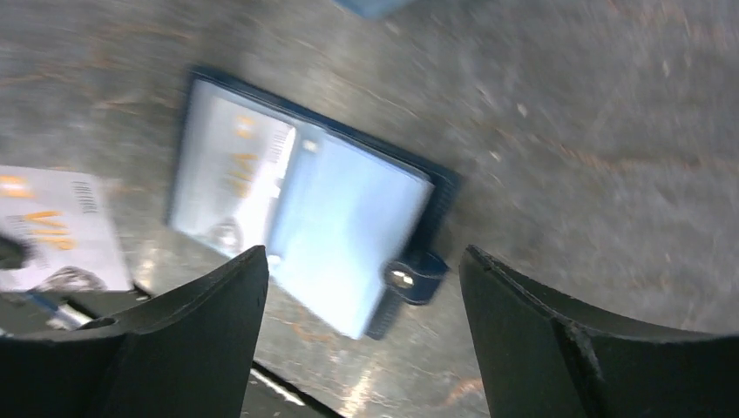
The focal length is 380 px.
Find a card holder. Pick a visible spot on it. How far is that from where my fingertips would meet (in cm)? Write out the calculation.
Where the fingertips would meet: at (363, 252), depth ≈ 15.0 cm
Card holder: at (345, 204), depth ≈ 19.4 cm
Ahead = object depth − fingertip depth = 19.4 − 15.0 = 4.4 cm
Right of the fingertips ≈ -1.0 cm
Down from the fingertips ≈ -2.0 cm
Straight-line distance = √(ahead² + right² + down²) = √(4.4² + (-1.0)² + (-2.0)²) = 4.9 cm
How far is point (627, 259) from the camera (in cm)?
17.7
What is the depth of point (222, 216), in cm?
21.8
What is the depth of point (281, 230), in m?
0.21
